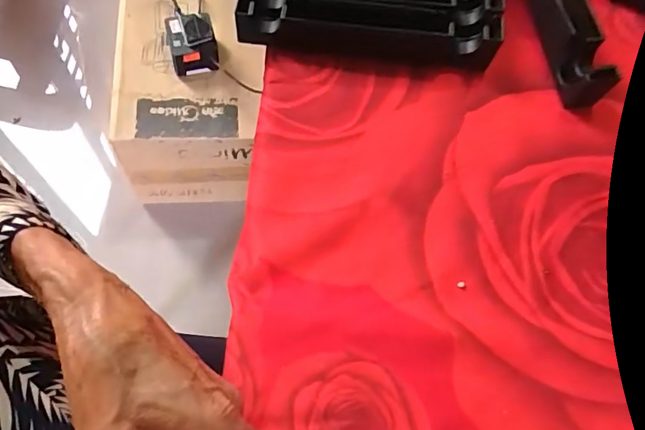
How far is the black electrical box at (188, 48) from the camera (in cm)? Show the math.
Edges: (181, 13), (181, 77)
Actual size ≈ 10.4 cm
Size in pixels = 77 - 13 = 64 px
Focal length ≈ 460 px
Depth = focal length · actual size / size in pixels = 460 · 10.4 / 64 = 74.8 cm
